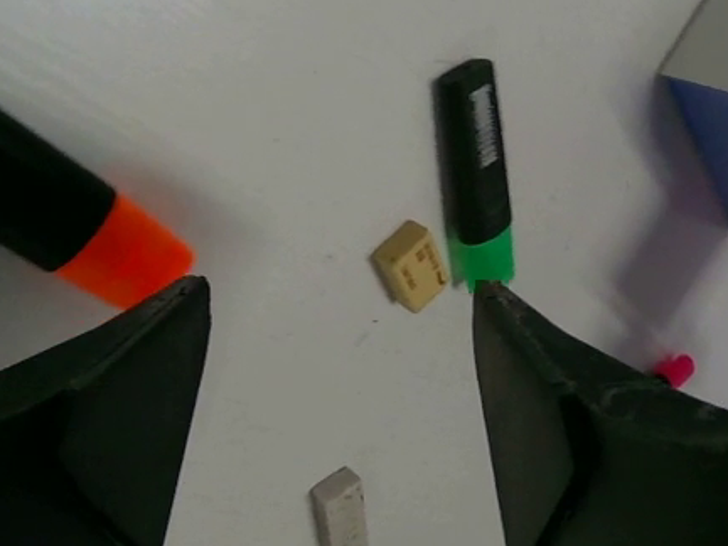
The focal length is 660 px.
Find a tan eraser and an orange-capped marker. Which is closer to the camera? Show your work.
Tan eraser: at (412, 263), depth ≈ 25.7 cm
Orange-capped marker: at (4, 189), depth ≈ 15.1 cm
Depths: 15.1 < 25.7
Closer: orange-capped marker
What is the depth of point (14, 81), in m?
0.157
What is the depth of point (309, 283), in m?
0.244
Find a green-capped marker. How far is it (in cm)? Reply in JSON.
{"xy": [476, 171], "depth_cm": 25.7}
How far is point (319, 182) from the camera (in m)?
0.228
